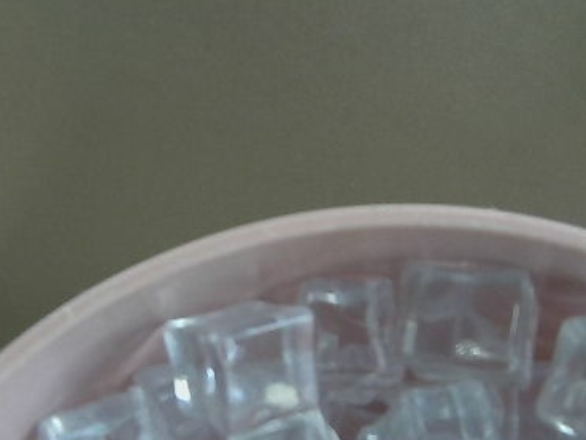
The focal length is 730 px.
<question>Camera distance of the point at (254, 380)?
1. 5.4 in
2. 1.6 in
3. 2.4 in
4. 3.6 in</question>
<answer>1.</answer>
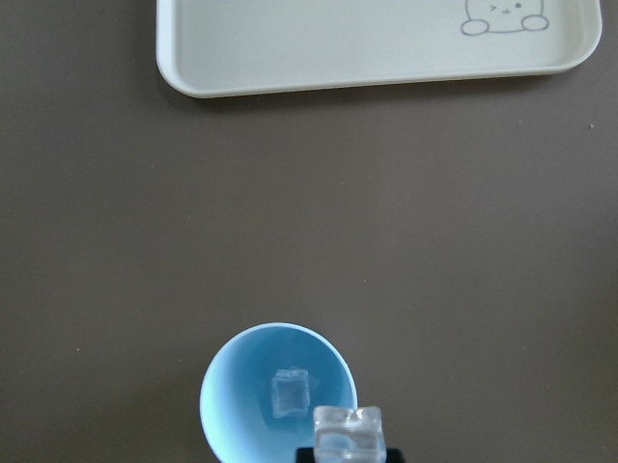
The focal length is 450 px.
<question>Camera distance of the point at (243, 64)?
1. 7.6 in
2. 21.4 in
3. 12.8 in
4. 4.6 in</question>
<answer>3.</answer>
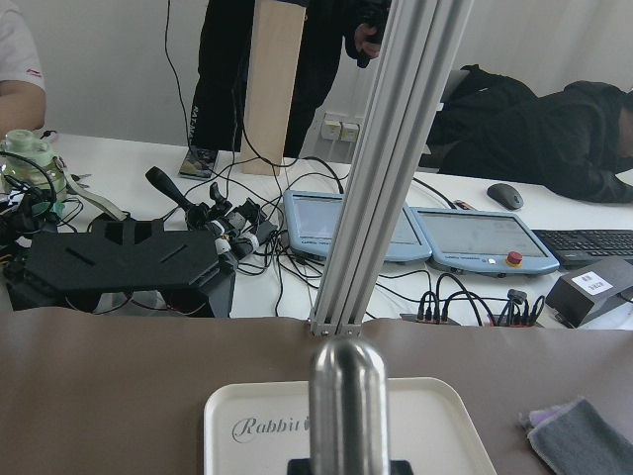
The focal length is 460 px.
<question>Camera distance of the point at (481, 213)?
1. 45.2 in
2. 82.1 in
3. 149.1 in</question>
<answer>1.</answer>
